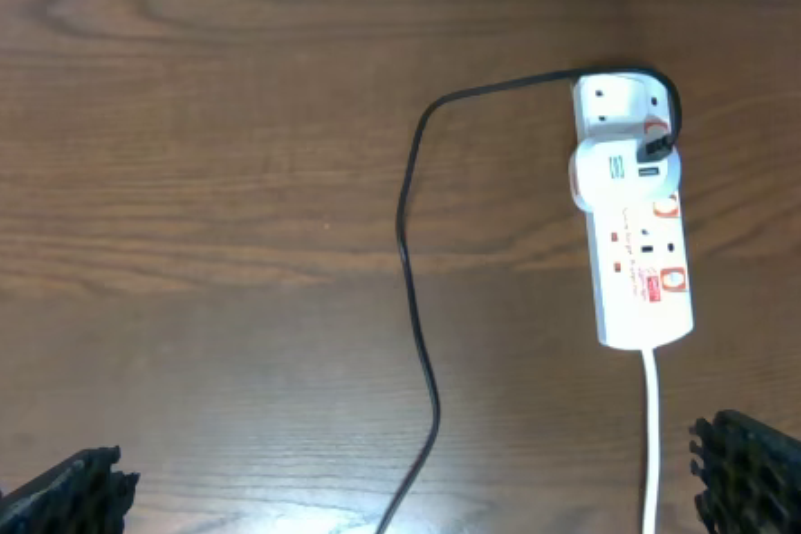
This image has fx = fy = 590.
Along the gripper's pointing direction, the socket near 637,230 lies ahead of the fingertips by 32.6 centimetres.
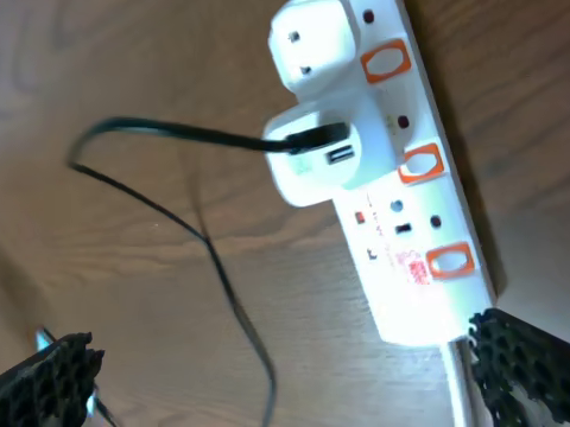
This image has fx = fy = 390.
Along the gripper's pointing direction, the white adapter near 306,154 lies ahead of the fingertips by 11.6 centimetres.
